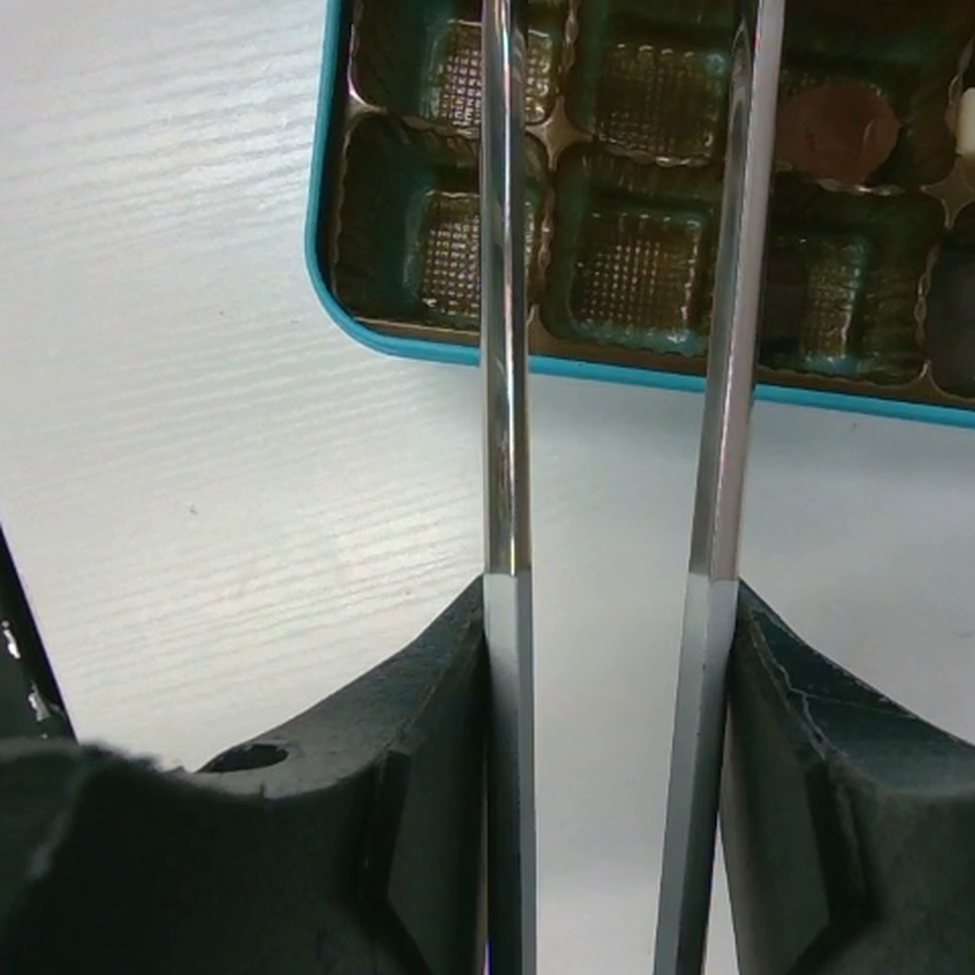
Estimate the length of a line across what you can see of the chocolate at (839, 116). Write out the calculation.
Real span ≈ 2.2 cm
Endpoints: (827, 177), (846, 82)
Apparent span = √((846 − 827)² + (177 − 82)²) = 97 px
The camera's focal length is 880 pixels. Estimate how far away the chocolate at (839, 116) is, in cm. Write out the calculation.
Distance from the camera = focal length × real span ÷ apparent span = 880 × 2.2 ÷ 97 = 20.0 cm
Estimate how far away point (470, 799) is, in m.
0.10
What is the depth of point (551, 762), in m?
0.25
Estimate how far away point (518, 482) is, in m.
0.12
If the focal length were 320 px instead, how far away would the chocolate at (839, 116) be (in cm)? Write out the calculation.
Distance from the camera = focal length × real span ÷ apparent span = 320 × 2.2 ÷ 97 = 7.3 cm
